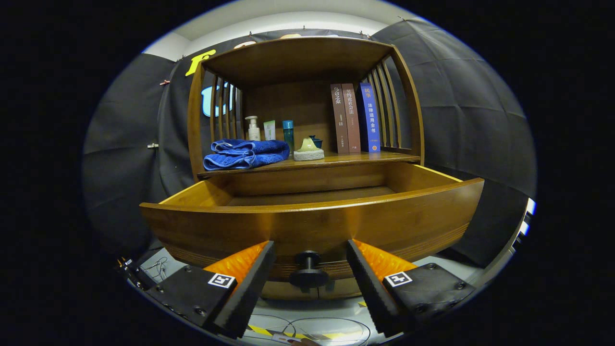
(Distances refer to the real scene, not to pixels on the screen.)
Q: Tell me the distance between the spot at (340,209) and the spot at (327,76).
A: 63.9 centimeters
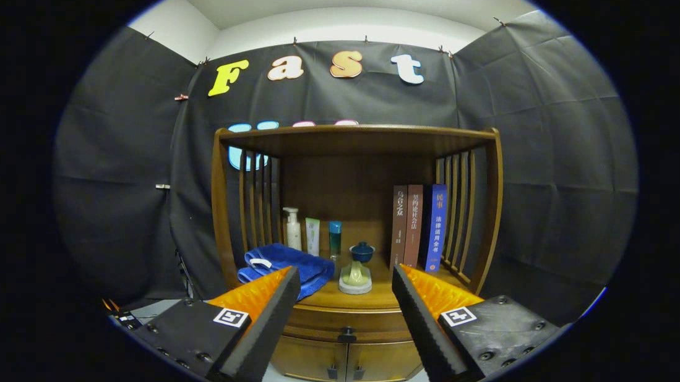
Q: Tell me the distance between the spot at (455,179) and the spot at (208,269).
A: 149.3 centimeters
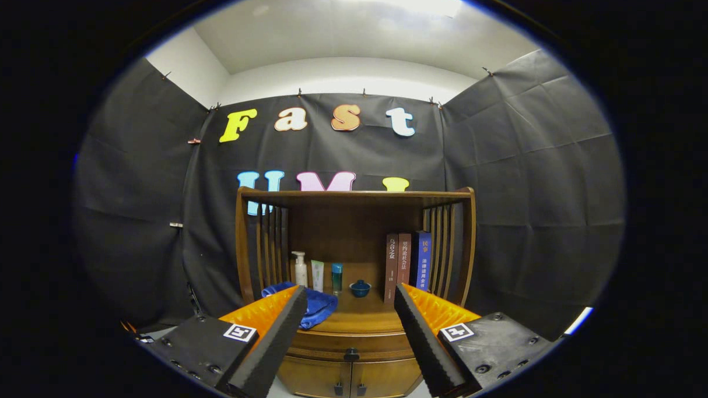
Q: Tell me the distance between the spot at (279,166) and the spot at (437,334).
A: 122.0 centimeters
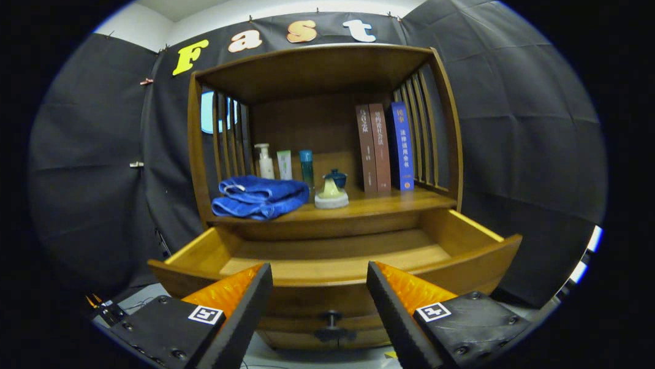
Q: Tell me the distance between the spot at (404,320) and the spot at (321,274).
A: 32.2 centimeters
